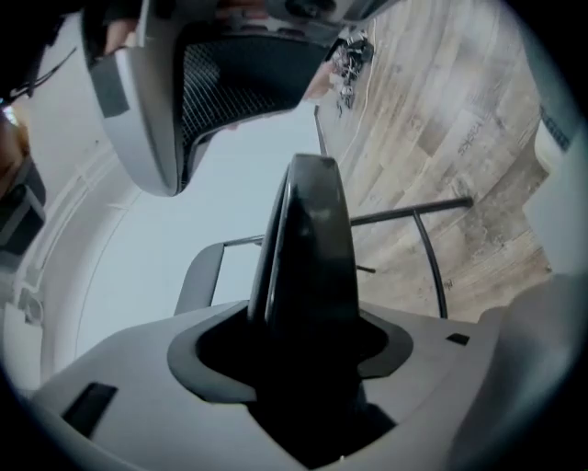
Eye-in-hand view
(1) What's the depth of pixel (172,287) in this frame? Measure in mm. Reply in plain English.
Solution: The z-distance from the camera to pixel (172,287) is 698 mm.
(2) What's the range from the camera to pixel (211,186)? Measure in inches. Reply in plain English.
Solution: From where the picture was taken, pixel (211,186) is about 47.1 in away.
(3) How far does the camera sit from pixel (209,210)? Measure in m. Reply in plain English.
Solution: From the viewpoint of this photo, pixel (209,210) is 1.028 m away.
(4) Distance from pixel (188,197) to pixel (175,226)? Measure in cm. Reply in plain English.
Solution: Going straight from pixel (175,226) to pixel (188,197) covers 34.9 cm.
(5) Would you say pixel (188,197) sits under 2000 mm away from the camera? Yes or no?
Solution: Yes.
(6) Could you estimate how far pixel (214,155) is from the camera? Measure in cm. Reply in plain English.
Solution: Relative to the camera, pixel (214,155) sits at a depth of 155.7 cm.
